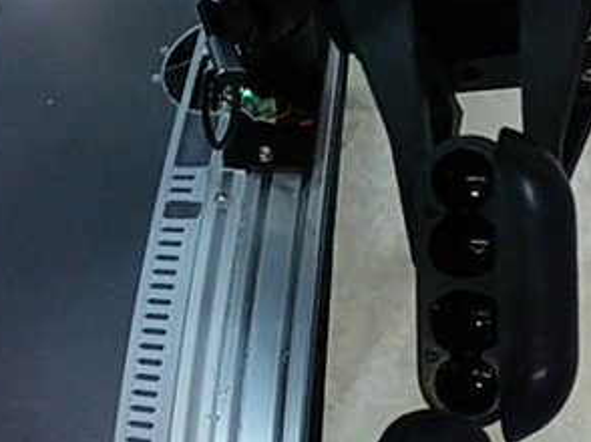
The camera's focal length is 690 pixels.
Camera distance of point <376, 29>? 170 mm
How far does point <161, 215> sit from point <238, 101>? 103 mm
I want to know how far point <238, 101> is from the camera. 501 mm
